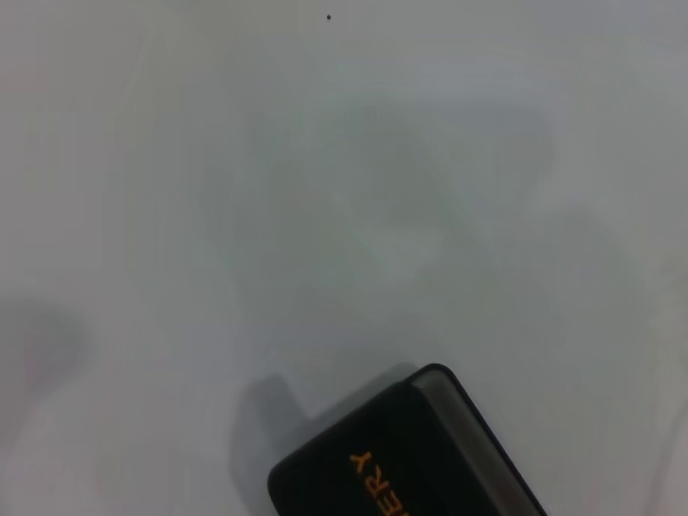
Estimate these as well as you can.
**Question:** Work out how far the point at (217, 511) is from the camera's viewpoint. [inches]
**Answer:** Approximately 9.7 inches.

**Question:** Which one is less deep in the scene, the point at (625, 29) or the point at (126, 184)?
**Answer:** The point at (126, 184).

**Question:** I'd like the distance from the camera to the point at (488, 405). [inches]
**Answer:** Approximately 11.1 inches.

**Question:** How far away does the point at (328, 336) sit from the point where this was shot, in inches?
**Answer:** Approximately 10.9 inches.

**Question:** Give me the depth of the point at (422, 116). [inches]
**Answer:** Approximately 12.7 inches.

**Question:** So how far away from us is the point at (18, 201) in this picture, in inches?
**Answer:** Approximately 10.5 inches.

